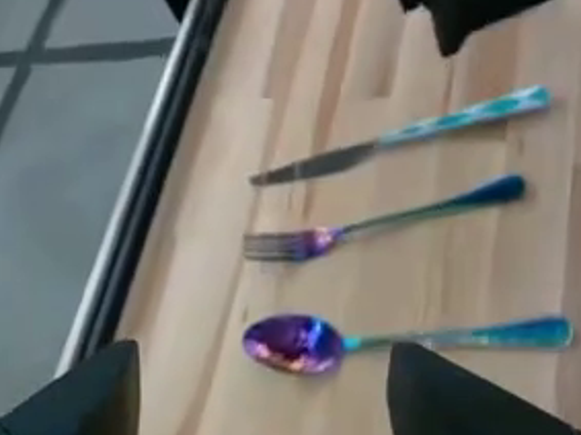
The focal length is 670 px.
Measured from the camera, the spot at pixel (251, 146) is 0.573 m away.
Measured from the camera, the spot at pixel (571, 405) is 0.400 m away.
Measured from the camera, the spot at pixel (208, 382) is 0.474 m away.
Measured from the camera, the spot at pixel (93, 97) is 1.986 m away.
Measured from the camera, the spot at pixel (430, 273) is 0.467 m away.
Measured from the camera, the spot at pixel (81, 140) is 1.911 m away.
